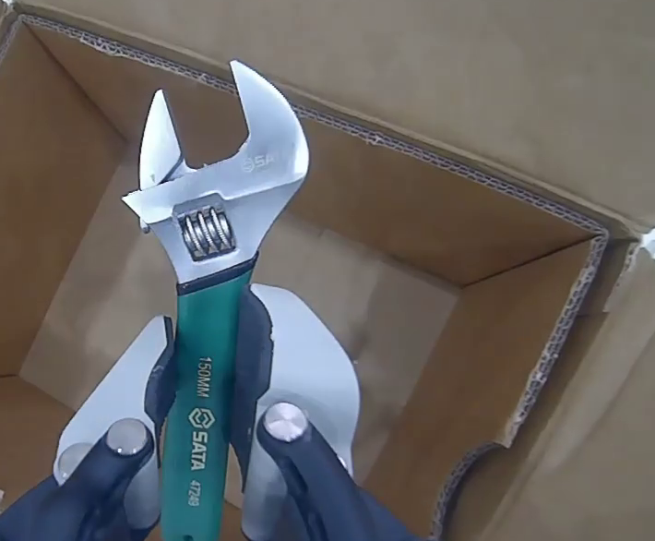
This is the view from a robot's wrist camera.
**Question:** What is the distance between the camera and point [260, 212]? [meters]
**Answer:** 0.121 m

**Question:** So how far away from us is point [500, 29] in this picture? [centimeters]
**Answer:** 16.9 cm

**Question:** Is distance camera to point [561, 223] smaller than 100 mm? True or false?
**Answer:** False

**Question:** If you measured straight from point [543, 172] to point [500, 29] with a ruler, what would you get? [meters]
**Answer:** 0.055 m

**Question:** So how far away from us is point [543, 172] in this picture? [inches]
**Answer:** 7.6 in

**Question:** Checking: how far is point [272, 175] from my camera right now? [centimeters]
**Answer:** 12.2 cm

